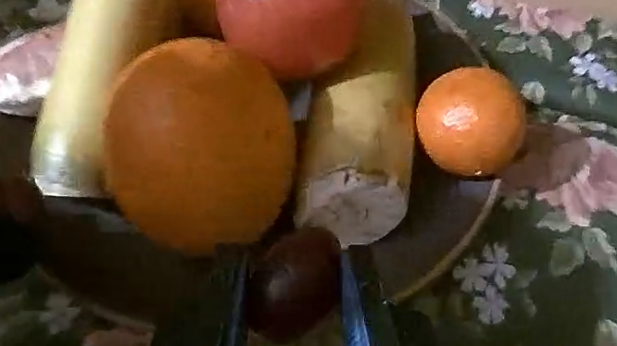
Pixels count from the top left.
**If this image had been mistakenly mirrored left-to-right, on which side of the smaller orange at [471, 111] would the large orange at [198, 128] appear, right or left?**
Right

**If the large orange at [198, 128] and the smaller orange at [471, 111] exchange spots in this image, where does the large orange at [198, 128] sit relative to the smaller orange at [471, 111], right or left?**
Right

